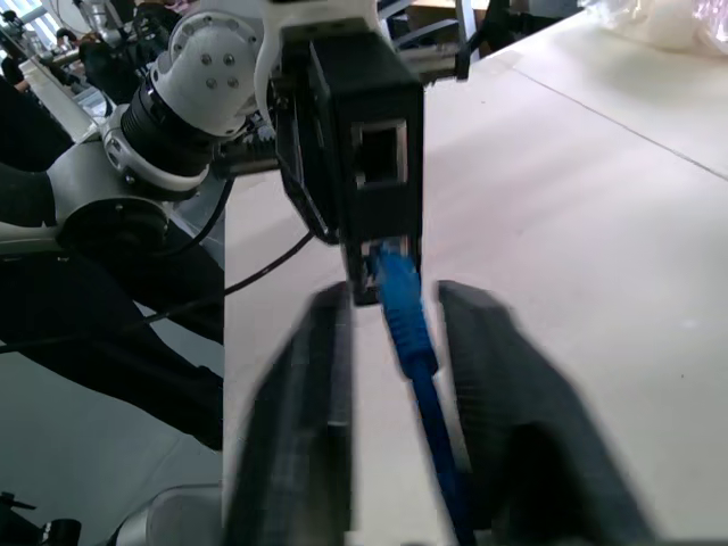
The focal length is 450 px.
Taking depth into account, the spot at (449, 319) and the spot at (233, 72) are 181 millimetres apart.
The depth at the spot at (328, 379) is 71 millimetres.
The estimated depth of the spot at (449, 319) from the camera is 84 millimetres.
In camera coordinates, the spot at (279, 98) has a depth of 142 millimetres.
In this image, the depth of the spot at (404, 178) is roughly 104 millimetres.
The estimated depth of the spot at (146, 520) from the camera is 393 millimetres.
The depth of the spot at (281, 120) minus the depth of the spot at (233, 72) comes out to -68 millimetres.
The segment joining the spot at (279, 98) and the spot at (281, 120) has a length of 7 millimetres.
